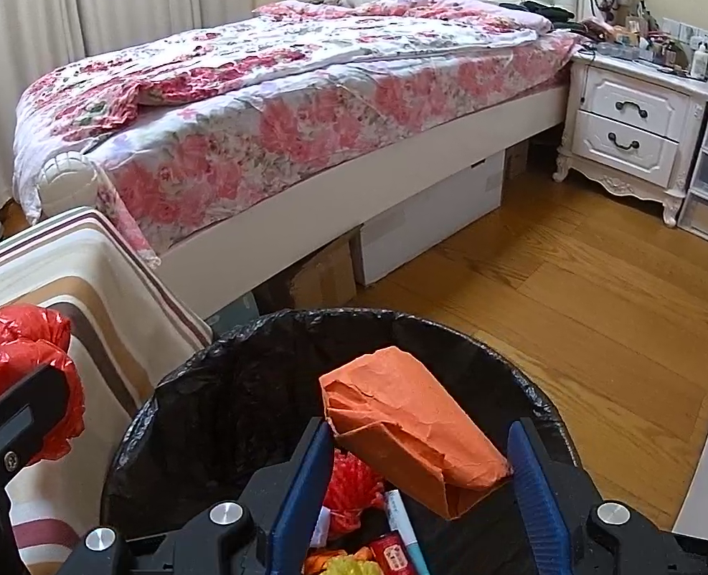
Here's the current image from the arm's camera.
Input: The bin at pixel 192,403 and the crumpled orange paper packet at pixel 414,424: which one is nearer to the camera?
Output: The crumpled orange paper packet is nearer.
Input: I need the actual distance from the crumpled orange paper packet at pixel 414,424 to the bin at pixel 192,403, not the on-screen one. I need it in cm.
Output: Roughly 22.4 centimetres in a straight line.
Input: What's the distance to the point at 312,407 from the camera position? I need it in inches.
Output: Roughly 13.1 inches.
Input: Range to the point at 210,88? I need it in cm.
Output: 69.0 centimetres or so.
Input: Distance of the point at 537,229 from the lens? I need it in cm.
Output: Roughly 139.0 centimetres from the viewpoint.
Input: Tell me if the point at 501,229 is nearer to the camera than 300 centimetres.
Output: yep
